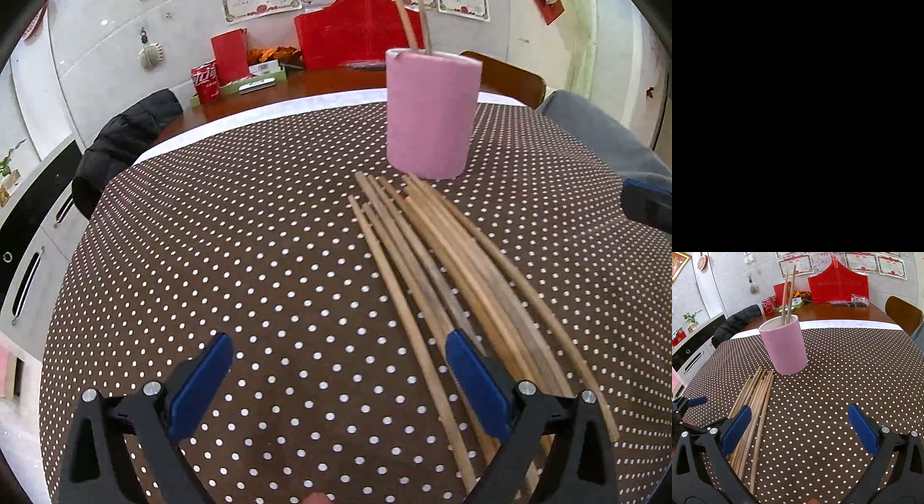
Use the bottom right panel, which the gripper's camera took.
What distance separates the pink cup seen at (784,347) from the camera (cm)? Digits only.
22
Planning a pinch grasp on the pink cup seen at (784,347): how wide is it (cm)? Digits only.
8
